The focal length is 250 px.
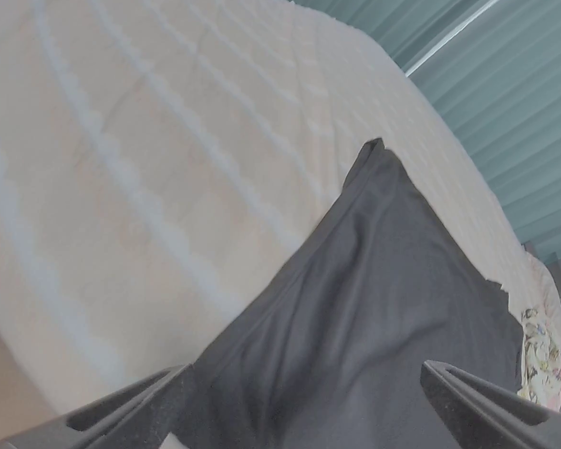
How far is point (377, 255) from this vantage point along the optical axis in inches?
9.52

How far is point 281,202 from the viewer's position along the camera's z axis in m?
0.219

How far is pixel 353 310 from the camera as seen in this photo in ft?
0.637

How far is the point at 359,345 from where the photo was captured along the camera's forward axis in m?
0.181

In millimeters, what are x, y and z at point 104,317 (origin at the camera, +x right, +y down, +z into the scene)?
(-98, 48, 115)

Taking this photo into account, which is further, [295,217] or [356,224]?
[356,224]

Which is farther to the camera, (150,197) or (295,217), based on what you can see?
(295,217)

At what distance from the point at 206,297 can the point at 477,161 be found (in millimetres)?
1755

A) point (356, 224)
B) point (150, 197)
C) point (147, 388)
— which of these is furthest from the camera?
point (356, 224)

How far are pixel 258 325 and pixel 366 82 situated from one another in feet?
2.042

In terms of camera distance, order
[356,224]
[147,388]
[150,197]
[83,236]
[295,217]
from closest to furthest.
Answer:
[147,388]
[83,236]
[150,197]
[295,217]
[356,224]

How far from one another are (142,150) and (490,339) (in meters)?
0.558

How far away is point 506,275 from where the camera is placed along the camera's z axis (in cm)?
56.0

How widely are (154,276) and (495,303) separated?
22.84 inches

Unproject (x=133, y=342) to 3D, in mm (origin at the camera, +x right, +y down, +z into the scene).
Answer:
(-82, 63, 117)

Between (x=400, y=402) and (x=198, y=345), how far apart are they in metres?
0.183

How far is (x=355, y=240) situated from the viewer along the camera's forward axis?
9.19 inches

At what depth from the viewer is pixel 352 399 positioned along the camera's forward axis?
0.504ft

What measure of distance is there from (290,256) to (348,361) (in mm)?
94

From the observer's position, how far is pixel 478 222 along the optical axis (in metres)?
0.573

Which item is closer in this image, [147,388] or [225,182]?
[147,388]

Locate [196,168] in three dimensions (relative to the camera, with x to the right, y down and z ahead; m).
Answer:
(-0.066, -0.044, 0.190)

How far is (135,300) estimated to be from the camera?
12.7cm
